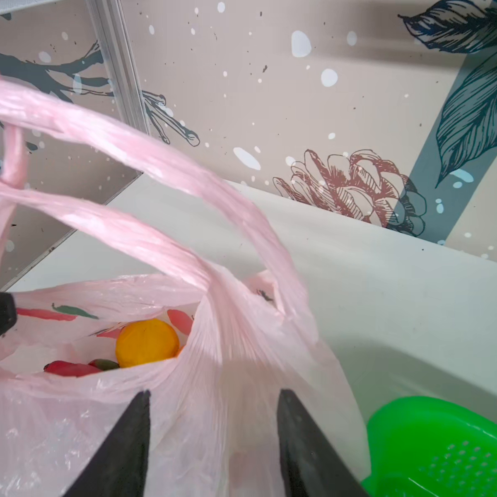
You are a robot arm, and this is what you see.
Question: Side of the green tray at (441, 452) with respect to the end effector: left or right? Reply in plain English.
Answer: Looks like right.

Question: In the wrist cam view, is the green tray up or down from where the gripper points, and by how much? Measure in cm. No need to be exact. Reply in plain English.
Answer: Roughly 16 cm down.

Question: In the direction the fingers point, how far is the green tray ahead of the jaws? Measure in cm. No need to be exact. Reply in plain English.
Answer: 8 cm forward.

